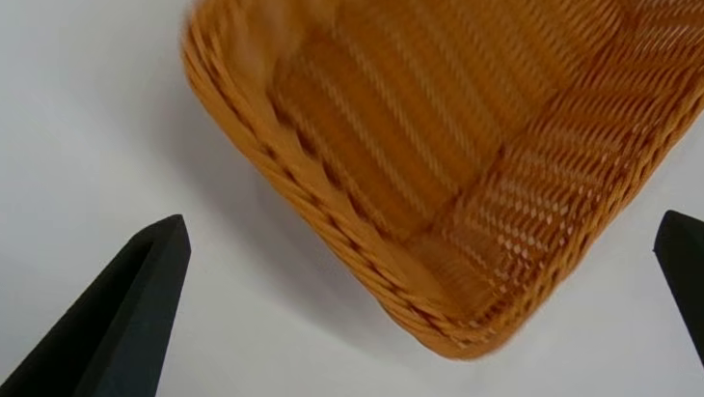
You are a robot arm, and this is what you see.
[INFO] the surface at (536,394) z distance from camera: 39.0 centimeters
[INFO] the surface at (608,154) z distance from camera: 32.8 centimeters
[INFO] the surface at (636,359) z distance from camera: 41.9 centimeters
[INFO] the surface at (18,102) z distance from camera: 30.1 centimeters
